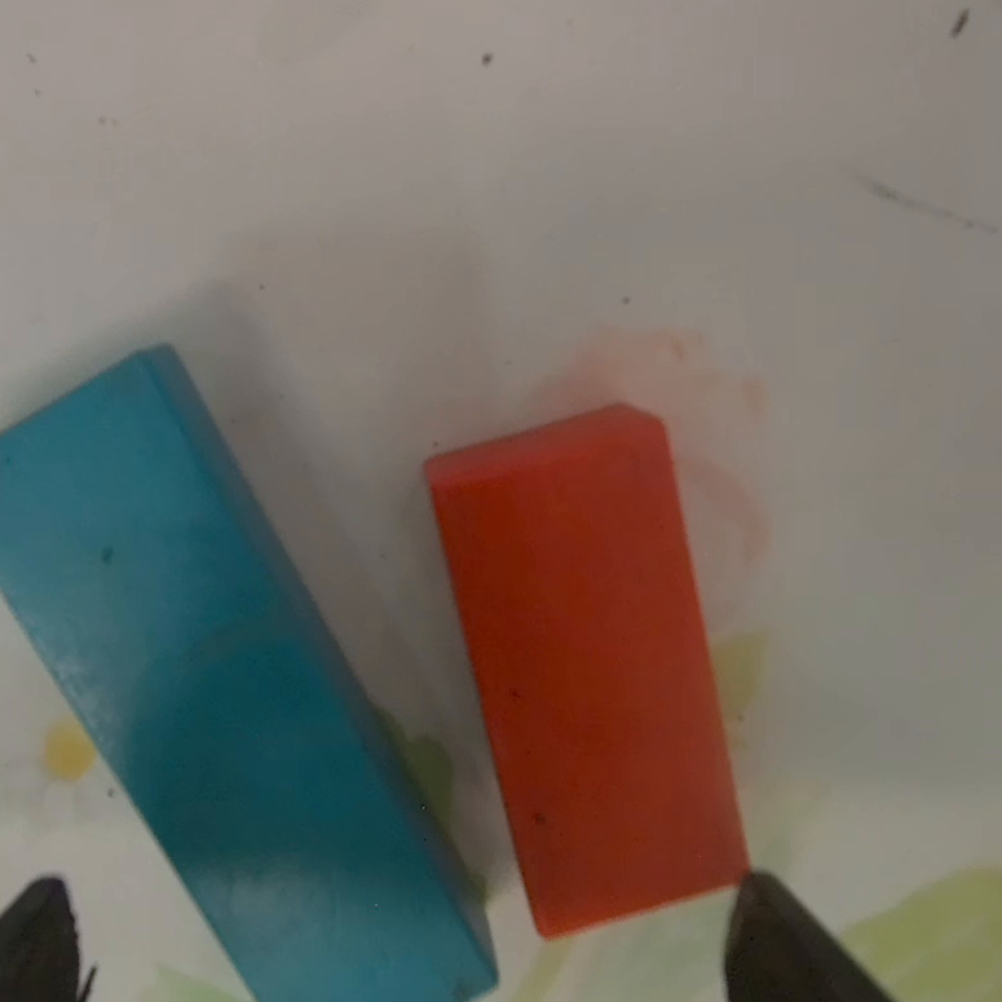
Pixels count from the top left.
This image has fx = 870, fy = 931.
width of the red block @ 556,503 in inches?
1.1 inches.
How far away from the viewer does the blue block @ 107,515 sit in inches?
4.0 inches.
